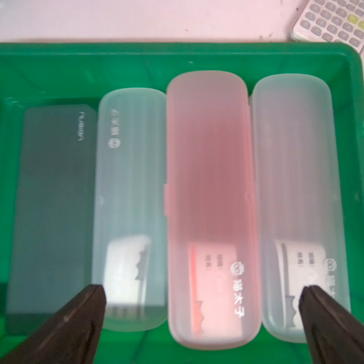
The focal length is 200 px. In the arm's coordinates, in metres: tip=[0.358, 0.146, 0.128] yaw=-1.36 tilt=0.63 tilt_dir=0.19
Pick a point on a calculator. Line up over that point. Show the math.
Calculator: pixel (337, 21)
Going straight down, the gripper lands at: (209, 264)
Error right in the image: about 0.149 m
Error up in the image: about 0.245 m
Image right, in the arm's axes = (cos(yaw), sin(yaw)) = (cos(-1.36), sin(-1.36)) = (0.209, -0.978)
Image up, in the arm's axes = (-sin(yaw), cos(yaw)) = (0.978, 0.209)
Move = error right * image right + error up * image up = 0.149 * (0.209, -0.978) + 0.245 * (0.978, 0.209) = (0.271, -0.095) m
Goal = tip + move = (0.358, 0.146) + (0.271, -0.095) = (0.629, 0.051) m
Distance to move = sqrt(0.271^2 + (-0.095)^2) = 0.287 m
Lined up to begin with (within 0.02 m)? 0.287 >= 0.02, so no
